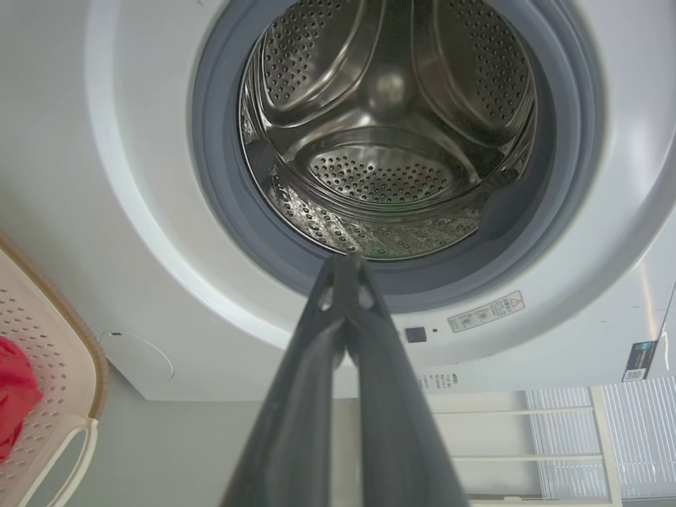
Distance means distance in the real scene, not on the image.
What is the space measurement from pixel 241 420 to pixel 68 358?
0.541 meters

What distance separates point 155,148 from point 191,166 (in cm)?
3.6

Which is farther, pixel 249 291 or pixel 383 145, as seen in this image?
pixel 383 145

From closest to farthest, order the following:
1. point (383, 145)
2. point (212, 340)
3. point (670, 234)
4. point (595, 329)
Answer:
point (670, 234) → point (595, 329) → point (212, 340) → point (383, 145)

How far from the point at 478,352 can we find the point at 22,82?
51.3cm

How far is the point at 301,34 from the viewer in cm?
59.0

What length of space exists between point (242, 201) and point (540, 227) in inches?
11.52

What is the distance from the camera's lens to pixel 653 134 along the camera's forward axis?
9.75 inches

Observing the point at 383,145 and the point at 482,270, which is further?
the point at 383,145

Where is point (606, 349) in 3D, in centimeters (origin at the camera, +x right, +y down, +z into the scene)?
(28.8, 10.4, 35.7)

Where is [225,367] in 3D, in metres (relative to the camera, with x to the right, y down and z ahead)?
(-0.151, 0.154, 0.478)

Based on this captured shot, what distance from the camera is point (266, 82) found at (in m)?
0.641

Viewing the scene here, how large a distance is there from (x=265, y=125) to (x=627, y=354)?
66.6 centimetres

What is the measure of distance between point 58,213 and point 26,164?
5.5 centimetres

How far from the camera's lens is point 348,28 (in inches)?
22.36

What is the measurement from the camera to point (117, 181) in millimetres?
338

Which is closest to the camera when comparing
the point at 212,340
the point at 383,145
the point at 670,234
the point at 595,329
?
the point at 670,234

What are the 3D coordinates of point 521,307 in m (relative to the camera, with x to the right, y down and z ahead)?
(0.196, 0.058, 0.365)

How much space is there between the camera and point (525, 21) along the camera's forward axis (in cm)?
22.5

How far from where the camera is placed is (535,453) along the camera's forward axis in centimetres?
202.3

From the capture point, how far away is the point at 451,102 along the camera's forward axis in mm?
606

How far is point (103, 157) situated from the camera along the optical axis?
0.321m

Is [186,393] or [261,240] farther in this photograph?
[186,393]
